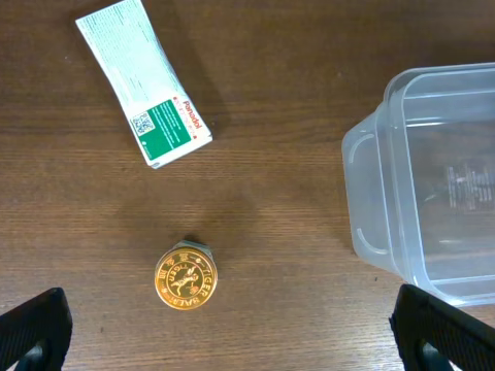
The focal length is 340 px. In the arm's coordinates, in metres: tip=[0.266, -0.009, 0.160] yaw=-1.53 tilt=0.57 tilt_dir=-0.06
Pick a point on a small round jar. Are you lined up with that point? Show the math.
Small round jar: at (185, 280)
Going straight down, the gripper lands at: (219, 254)
Gap right in the image ≈ -0.023 m
Gap up in the image ≈ -0.012 m
Image right, in the arm's axes = (cos(yaw), sin(yaw)) = (cos(-1.53), sin(-1.53)) = (0.041, -0.999)
Image up, in the arm's axes = (-sin(yaw), cos(yaw)) = (0.999, 0.041)
Move = gap right × image right + gap up × image up = -0.023 × (0.041, -0.999) + (-0.012) × (0.999, 0.041) = (-0.013, 0.022) m
New position = tip + move = (0.266, -0.009) + (-0.013, 0.022) = (0.253, 0.013) m
Length of the move = √((-0.013)² + 0.022²) = 0.026 m
Lined up (within 0.02 m)? 0.026 ≥ 0.02, so no
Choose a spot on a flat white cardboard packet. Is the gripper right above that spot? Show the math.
Flat white cardboard packet: at (143, 82)
Going straight down, the gripper lands at: (219, 254)
Gap right in the image ≈ -0.057 m
Gap up in the image ≈ 0.124 m
Image right, in the arm's axes = (cos(yaw), sin(yaw)) = (cos(-1.53), sin(-1.53)) = (0.041, -0.999)
Image up, in the arm's axes = (-sin(yaw), cos(yaw)) = (0.999, 0.041)
Move = gap right × image right + gap up × image up = -0.057 × (0.041, -0.999) + 0.124 × (0.999, 0.041) = (0.122, 0.062) m
New position = tip + move = (0.266, -0.009) + (0.122, 0.062) = (0.388, 0.053) m
Length of the move = √(0.122² + 0.062²) = 0.137 m
Lined up (within 0.02 m)? 0.137 ≥ 0.02, so no
